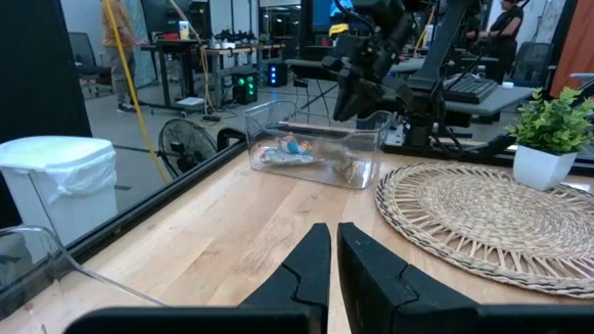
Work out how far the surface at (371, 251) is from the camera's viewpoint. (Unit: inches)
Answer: 3.2
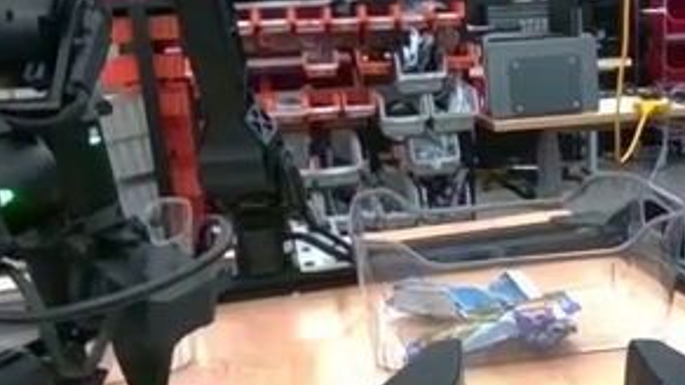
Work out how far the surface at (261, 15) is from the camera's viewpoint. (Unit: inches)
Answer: 100.5
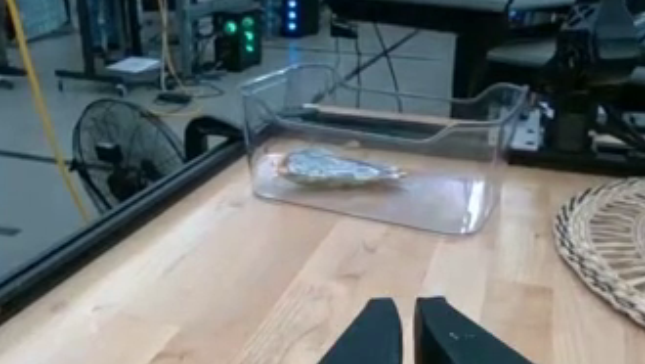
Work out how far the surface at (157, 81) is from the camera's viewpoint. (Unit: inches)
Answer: 169.1
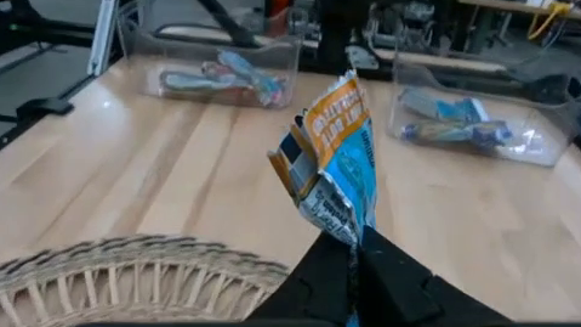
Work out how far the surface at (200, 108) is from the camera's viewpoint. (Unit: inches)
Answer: 22.1
